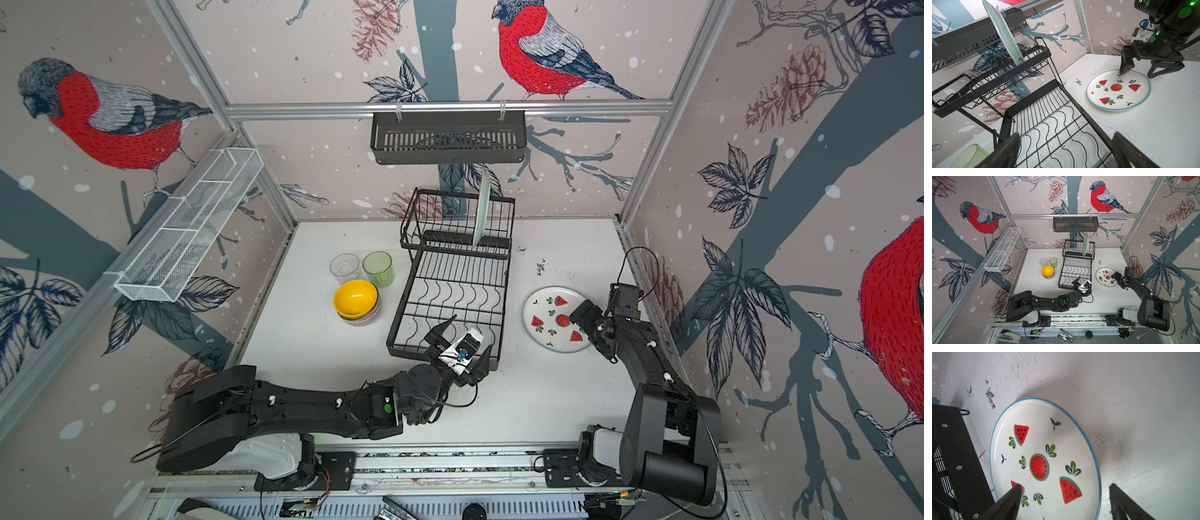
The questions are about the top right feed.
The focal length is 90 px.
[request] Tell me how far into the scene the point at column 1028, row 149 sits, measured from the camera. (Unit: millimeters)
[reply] 304
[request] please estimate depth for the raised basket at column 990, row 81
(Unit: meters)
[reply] 0.204
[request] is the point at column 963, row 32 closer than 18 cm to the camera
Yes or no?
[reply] no
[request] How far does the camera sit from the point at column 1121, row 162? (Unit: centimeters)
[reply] 8.1
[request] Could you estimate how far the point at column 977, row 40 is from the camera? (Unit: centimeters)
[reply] 33.9
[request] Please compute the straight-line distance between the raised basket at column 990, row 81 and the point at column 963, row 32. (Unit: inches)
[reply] 14.5
